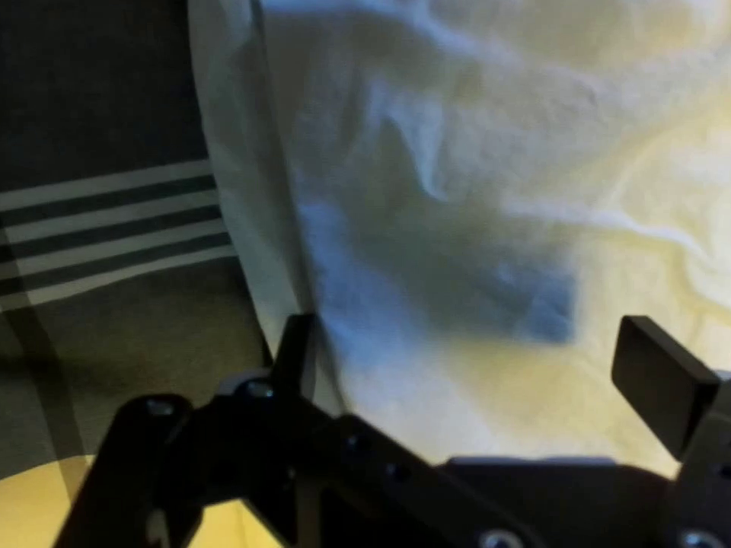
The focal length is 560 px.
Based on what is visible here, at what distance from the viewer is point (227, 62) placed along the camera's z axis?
5.77 inches

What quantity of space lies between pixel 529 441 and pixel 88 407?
0.151 metres

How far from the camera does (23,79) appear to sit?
17.1 centimetres

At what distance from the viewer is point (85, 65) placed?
0.577 feet

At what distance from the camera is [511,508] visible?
0.085 meters

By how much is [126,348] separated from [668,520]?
0.179 meters

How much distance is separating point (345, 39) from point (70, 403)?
152 mm

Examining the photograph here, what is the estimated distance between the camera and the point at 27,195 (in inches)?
7.04

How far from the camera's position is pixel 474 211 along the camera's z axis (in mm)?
157

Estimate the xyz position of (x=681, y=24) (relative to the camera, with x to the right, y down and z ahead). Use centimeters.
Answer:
(9.1, -7.2, 16.3)

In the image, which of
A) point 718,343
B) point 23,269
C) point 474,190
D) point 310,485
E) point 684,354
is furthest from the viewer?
point 718,343

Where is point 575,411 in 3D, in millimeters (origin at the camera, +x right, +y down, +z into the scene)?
(70, 46, 187)

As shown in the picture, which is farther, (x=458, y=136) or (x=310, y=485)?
(x=458, y=136)

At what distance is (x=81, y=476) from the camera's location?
19.5 cm

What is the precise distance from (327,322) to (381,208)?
0.111ft

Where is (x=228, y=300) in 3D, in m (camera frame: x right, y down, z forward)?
(-0.052, 0.010, 0.211)

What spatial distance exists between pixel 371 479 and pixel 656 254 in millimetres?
144

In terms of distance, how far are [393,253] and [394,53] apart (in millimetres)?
51

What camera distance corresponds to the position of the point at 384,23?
0.433 ft

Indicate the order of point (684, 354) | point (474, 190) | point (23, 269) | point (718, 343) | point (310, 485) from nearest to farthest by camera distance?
point (310, 485)
point (684, 354)
point (474, 190)
point (23, 269)
point (718, 343)

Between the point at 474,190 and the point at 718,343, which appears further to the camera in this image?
the point at 718,343

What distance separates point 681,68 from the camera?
0.168 meters
